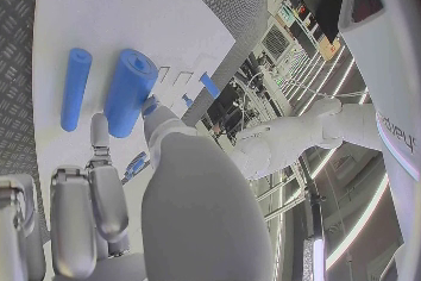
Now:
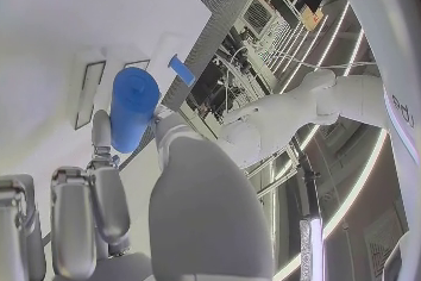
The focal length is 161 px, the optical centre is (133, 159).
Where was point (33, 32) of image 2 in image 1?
[136, 34]
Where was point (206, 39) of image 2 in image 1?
[227, 62]
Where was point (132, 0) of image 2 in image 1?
[188, 28]
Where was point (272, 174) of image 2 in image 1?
[281, 199]
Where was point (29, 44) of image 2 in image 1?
[132, 41]
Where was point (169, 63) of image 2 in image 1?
[200, 78]
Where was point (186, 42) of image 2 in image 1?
[214, 62]
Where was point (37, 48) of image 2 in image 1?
[134, 45]
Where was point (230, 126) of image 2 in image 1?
[242, 142]
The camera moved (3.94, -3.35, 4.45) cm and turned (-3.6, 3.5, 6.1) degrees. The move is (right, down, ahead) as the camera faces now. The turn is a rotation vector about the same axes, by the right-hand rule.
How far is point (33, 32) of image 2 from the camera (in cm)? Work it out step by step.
Match in image 1: (136, 34)
Lens distortion: too large to triangulate
Depth ≈ 6.5 cm
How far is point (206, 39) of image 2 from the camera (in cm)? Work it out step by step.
Match in image 1: (227, 62)
Lens distortion: too large to triangulate
Depth ≈ 33.2 cm
